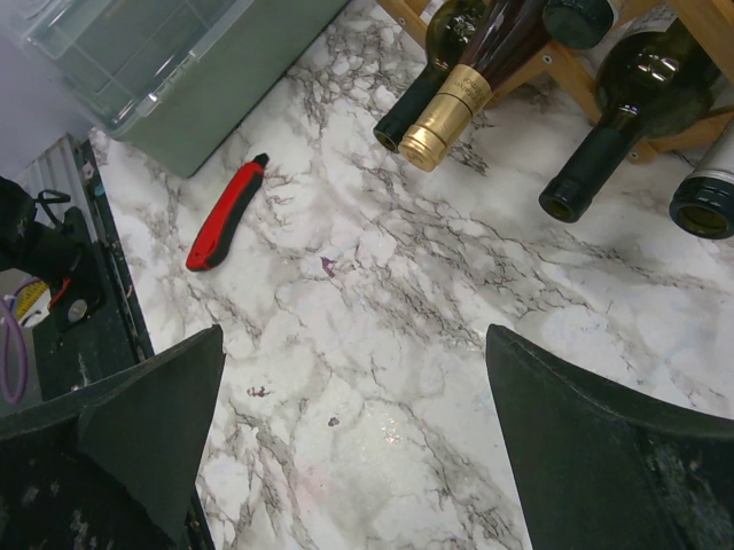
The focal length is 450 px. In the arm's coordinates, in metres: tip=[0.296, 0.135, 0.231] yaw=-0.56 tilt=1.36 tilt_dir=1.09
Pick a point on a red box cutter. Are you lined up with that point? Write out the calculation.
Red box cutter: at (210, 249)
Spot straight below the gripper: (466, 430)
Offset right in the picture: about -0.249 m
Offset up in the picture: about 0.198 m
Picture right, in the arm's axes = (cos(yaw), sin(yaw)) = (cos(-0.56), sin(-0.56)) = (0.847, -0.531)
Picture up, in the arm's axes = (-sin(yaw), cos(yaw)) = (0.531, 0.847)
Move = offset right * picture right + offset up * picture up = -0.249 * (0.847, -0.531) + 0.198 * (0.531, 0.847) = (-0.106, 0.300) m
Target = tip + move = (0.296, 0.135) + (-0.106, 0.300) = (0.190, 0.435) m
Distance to move = sqrt((-0.106)^2 + 0.300^2) = 0.318 m
Lined up (within 0.02 m)? 0.318 >= 0.02, so no
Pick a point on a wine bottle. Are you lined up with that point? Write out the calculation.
Wine bottle: at (658, 80)
Spot straight below the gripper: (466, 430)
Offset right in the picture: about 0.158 m
Offset up in the picture: about 0.184 m
Picture right, in the arm's axes = (cos(yaw), sin(yaw)) = (cos(-0.56), sin(-0.56)) = (0.847, -0.531)
Picture up, in the arm's axes = (-sin(yaw), cos(yaw)) = (0.531, 0.847)
Move = offset right * picture right + offset up * picture up = 0.158 * (0.847, -0.531) + 0.184 * (0.531, 0.847) = (0.232, 0.072) m
Target = tip + move = (0.296, 0.135) + (0.232, 0.072) = (0.528, 0.207) m
Distance to move = sqrt(0.232^2 + 0.072^2) = 0.243 m
Lined up (within 0.02 m)? 0.243 >= 0.02, so no
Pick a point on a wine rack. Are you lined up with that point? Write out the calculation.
Wine rack: at (707, 17)
Spot straight below the gripper: (466, 430)
Offset right in the picture: about 0.172 m
Offset up in the picture: about 0.179 m
Picture right, in the arm's axes = (cos(yaw), sin(yaw)) = (cos(-0.56), sin(-0.56)) = (0.847, -0.531)
Picture up, in the arm's axes = (-sin(yaw), cos(yaw)) = (0.531, 0.847)
Move = offset right * picture right + offset up * picture up = 0.172 * (0.847, -0.531) + 0.179 * (0.531, 0.847) = (0.241, 0.060) m
Target = tip + move = (0.296, 0.135) + (0.241, 0.060) = (0.537, 0.195) m
Distance to move = sqrt(0.241^2 + 0.060^2) = 0.248 m
Lined up (within 0.02 m)? 0.248 >= 0.02, so no
